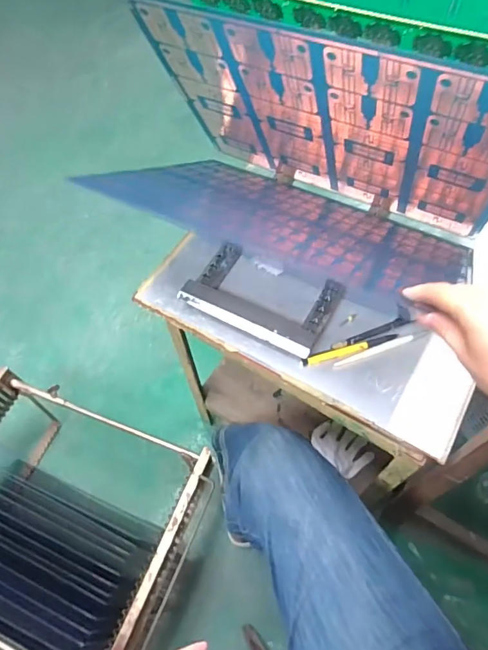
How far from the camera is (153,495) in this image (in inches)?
39.32

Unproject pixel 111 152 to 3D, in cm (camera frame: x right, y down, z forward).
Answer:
(-45.5, -59.5, 158.7)

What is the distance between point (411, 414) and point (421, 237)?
24.9cm

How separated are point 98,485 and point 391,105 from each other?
0.925 meters

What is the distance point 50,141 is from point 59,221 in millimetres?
406

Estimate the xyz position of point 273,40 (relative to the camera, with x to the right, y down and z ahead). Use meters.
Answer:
(0.029, -0.278, 0.451)

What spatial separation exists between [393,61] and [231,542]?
86.4cm

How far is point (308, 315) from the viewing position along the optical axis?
2.088ft

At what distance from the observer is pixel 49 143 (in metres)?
1.622

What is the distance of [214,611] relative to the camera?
89.6 cm

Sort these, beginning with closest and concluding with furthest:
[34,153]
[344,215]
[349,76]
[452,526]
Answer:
[349,76], [344,215], [452,526], [34,153]

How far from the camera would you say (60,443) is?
3.503ft

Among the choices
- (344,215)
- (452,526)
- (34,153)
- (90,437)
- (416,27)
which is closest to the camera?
(416,27)

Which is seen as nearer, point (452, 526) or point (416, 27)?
point (416, 27)

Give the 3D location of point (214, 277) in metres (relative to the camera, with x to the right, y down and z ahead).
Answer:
(-0.044, -0.069, 0.674)

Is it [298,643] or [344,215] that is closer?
[298,643]

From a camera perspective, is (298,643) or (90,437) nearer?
(298,643)

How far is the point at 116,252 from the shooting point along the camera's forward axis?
1.334 metres

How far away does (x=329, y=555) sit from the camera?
503mm

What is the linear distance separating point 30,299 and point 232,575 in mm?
890

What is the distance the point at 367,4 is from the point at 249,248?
41.7 cm

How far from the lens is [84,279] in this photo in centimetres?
130.7

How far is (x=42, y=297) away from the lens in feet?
4.225
